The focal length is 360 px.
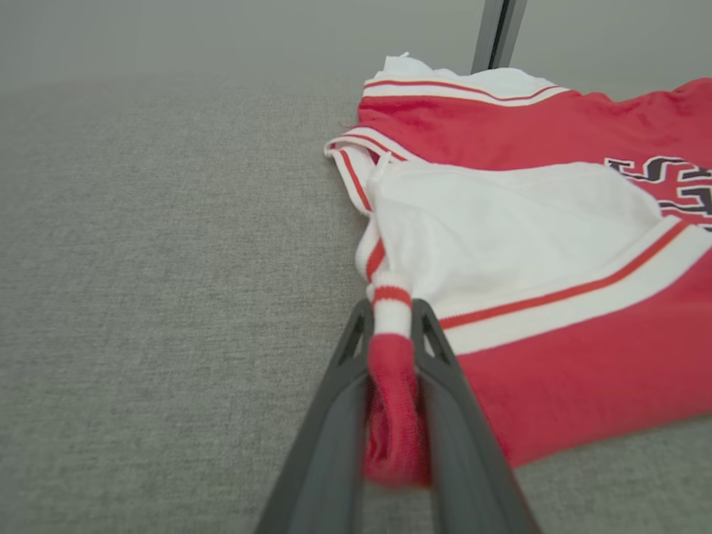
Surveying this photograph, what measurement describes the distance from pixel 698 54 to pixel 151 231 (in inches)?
34.92

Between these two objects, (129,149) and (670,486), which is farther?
(129,149)

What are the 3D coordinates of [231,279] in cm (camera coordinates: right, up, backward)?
(-4.8, -0.5, -15.0)

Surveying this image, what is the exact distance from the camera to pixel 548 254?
0.143 m

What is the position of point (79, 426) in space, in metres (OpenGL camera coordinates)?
(-0.084, -0.049, -0.116)

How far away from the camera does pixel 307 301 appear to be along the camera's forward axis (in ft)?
0.464

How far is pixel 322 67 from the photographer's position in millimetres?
626

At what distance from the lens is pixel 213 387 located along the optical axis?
12.2cm

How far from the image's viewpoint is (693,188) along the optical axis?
175 mm

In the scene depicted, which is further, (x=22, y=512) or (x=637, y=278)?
(x=637, y=278)

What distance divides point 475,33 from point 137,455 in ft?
2.260

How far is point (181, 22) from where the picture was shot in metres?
0.581

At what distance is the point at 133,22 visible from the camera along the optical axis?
0.581 meters

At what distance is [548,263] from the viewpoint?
0.140 metres

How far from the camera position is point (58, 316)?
144 millimetres

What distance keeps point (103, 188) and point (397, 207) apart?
0.151 m

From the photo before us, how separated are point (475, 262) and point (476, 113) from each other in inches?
5.57

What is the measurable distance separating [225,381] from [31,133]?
24.2 cm

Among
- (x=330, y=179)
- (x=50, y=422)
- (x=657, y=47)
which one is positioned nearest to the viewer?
(x=50, y=422)

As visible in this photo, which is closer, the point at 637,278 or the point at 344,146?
the point at 637,278

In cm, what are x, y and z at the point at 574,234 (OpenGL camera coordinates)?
(9.5, 1.4, -14.8)

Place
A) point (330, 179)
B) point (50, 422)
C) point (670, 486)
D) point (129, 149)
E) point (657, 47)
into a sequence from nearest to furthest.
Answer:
point (670, 486)
point (50, 422)
point (330, 179)
point (129, 149)
point (657, 47)

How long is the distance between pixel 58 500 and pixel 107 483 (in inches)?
0.51
